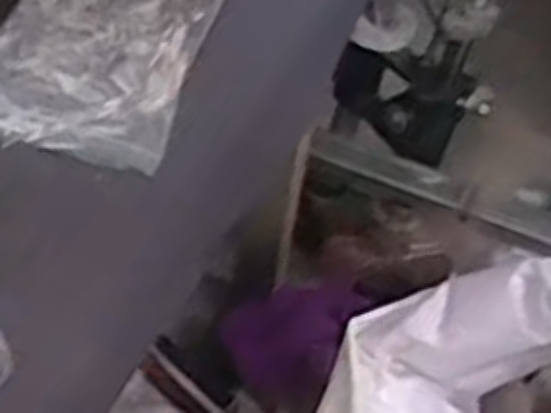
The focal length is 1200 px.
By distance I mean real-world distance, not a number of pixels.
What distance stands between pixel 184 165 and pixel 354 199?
177mm

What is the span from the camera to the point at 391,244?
1.240 m

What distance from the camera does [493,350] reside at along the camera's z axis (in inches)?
33.39

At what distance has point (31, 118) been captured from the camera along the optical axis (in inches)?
23.21

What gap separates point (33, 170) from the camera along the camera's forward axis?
0.594 metres

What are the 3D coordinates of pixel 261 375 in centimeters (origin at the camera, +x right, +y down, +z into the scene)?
(-1.3, 15.7, 113.4)

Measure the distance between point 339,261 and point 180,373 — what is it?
1.057 ft

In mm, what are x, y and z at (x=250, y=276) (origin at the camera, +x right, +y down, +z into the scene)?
(-23, 64, 1097)

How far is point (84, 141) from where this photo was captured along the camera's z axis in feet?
1.909

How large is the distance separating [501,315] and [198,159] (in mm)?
477

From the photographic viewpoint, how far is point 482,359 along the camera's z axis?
0.858m

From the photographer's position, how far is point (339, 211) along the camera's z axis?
125.0cm

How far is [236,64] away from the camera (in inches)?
43.19

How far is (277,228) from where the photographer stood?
3.464 feet

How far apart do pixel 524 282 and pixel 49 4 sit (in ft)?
1.213

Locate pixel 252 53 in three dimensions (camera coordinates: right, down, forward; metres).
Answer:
(-0.021, -0.139, 1.081)
